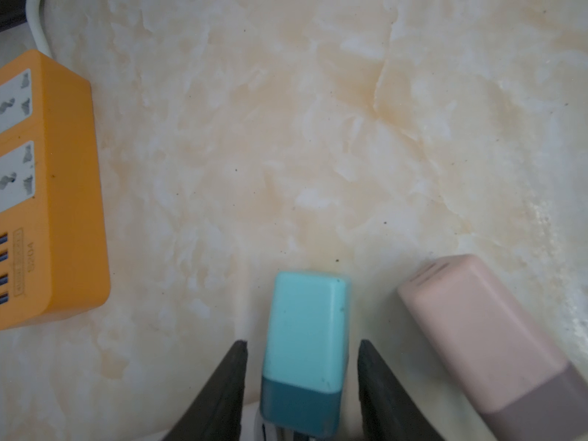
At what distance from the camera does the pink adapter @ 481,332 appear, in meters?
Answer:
approx. 0.066 m
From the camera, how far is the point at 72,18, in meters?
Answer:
approx. 0.205 m
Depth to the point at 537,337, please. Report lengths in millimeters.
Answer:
approx. 63 mm
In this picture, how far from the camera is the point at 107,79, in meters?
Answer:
approx. 0.183 m
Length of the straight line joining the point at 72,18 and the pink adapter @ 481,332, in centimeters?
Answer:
approx. 32.6 cm
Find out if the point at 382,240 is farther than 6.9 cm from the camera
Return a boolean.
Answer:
true
